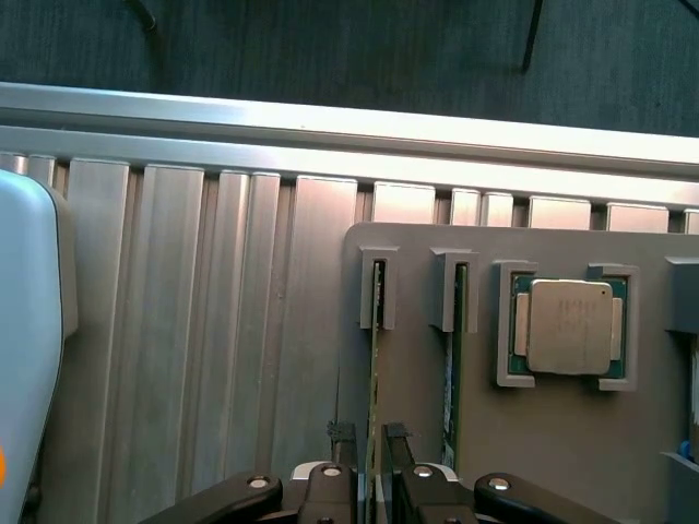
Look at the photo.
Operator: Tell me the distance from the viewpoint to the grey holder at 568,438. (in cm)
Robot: 20.8 centimeters
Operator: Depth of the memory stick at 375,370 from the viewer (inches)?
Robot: 7.6 inches
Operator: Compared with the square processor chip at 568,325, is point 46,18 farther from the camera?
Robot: yep
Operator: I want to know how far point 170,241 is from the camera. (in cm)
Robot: 22.4 centimeters
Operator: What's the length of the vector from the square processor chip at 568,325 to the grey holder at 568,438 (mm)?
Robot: 59 millimeters
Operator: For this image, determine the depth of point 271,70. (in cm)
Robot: 107.1 centimeters
